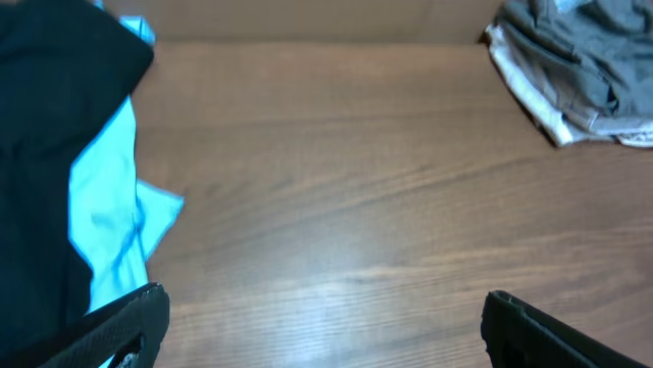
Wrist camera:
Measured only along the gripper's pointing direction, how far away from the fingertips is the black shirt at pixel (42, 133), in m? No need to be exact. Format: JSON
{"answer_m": 0.26}
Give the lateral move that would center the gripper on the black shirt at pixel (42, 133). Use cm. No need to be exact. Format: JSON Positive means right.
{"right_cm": -29}
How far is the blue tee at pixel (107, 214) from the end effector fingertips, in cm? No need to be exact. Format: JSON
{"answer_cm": 31}
